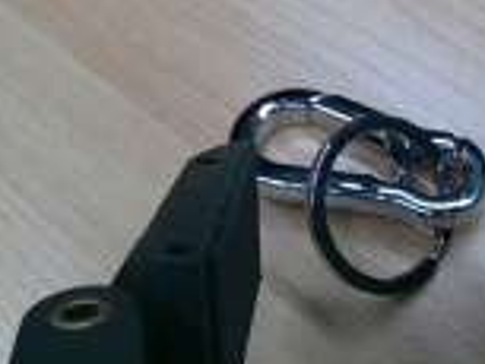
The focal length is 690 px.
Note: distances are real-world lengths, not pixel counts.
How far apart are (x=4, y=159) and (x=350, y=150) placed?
2.75 inches

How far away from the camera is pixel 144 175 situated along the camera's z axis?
138mm

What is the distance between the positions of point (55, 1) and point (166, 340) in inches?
4.45

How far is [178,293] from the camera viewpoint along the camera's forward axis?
72mm

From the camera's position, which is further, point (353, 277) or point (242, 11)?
point (242, 11)

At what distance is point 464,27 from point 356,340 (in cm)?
6.9

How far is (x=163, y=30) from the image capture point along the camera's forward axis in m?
0.154

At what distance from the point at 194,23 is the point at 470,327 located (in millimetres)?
87

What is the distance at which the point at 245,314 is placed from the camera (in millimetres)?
86

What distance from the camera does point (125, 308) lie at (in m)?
0.070

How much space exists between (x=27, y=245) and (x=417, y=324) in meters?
0.074

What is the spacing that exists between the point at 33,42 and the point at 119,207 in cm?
4.9

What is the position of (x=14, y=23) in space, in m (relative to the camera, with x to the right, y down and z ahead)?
(-0.051, -0.036, 0.164)

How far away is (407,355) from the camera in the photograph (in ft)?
0.363

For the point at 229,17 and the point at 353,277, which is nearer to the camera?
the point at 353,277

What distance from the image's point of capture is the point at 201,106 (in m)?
0.143

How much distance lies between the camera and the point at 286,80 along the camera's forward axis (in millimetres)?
141

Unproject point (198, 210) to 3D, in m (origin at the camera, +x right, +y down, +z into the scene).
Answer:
(-0.005, 0.003, 0.081)

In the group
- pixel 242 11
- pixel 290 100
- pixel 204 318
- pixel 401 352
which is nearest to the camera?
pixel 204 318

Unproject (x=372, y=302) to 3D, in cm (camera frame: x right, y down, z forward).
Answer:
(2.2, 2.1, 11.6)

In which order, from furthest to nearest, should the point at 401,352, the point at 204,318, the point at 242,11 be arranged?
the point at 242,11, the point at 401,352, the point at 204,318

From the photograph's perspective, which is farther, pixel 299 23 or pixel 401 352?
pixel 299 23

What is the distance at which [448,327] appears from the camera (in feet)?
0.364
